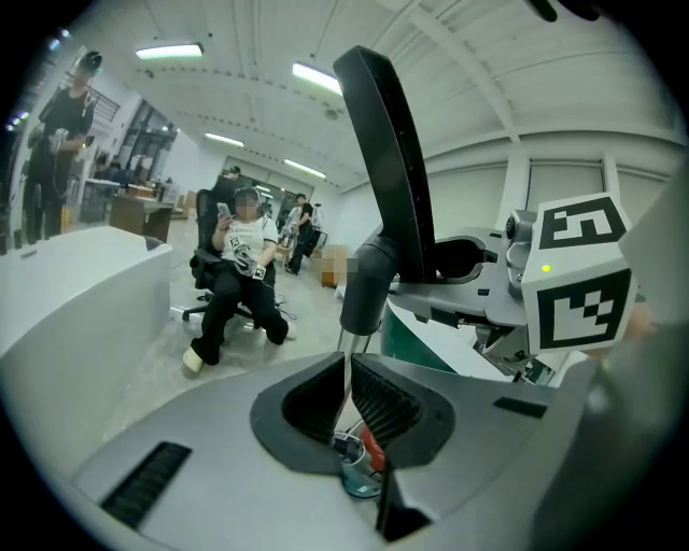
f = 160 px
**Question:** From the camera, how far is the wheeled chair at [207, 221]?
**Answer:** 35.8in

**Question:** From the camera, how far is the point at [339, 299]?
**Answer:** 109.5in

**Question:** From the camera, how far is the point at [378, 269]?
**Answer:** 4.8in

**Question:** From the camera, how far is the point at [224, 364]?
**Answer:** 31.8in

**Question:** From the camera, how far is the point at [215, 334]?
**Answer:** 30.4in

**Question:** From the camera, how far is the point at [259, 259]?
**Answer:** 42.3in

